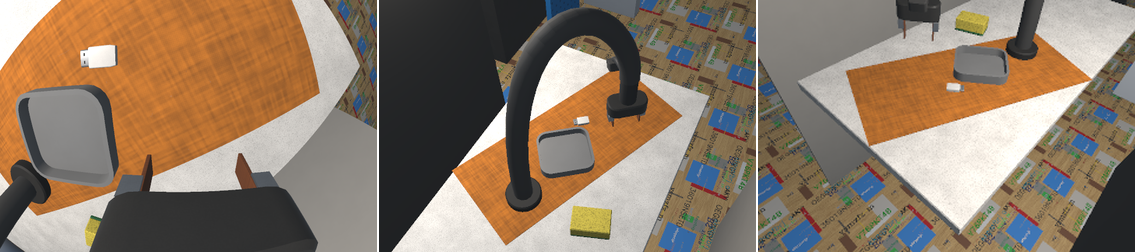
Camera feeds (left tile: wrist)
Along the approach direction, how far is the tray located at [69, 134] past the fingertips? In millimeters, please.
Roughly 75 mm.
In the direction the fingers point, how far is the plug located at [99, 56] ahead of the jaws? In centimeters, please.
Estimated 7.1 cm.
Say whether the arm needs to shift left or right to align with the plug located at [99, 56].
Left for the plug located at [99, 56].
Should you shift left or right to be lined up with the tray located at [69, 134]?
It's left for the tray located at [69, 134].
